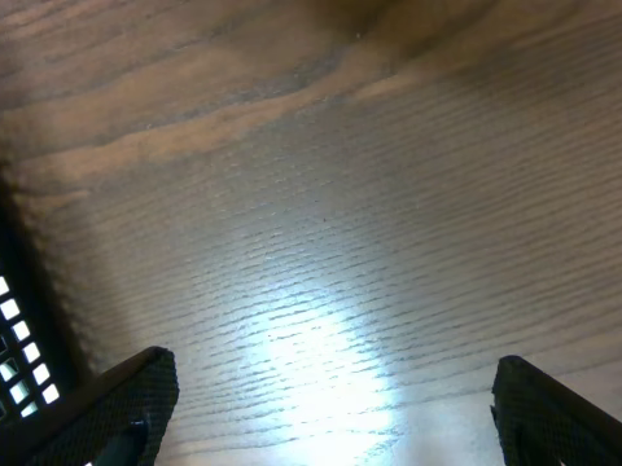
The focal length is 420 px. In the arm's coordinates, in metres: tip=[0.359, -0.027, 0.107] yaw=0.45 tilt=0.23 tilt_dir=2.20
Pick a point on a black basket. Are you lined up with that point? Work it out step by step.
Black basket: pixel (0, 368)
Going straight down, the gripper lands at: (342, 253)
Offset right in the picture ≈ -0.154 m
Offset up in the picture ≈ -0.047 m
Picture right, in the arm's axes = (cos(yaw), sin(yaw)) = (cos(0.45), sin(0.45)) = (0.900, 0.435)
Picture up, in the arm's axes = (-sin(yaw), cos(yaw)) = (-0.435, 0.900)
Move = offset right × picture right + offset up × picture up = -0.154 × (0.900, 0.435) + (-0.047) × (-0.435, 0.900) = (-0.118, -0.109) m
Goal = tip + move = (0.359, -0.027) + (-0.118, -0.109) = (0.241, -0.136) m
Length of the move = √((-0.118)² + (-0.109)²) = 0.161 m
Lined up (within 0.02 m)? 0.161 ≥ 0.02, so no
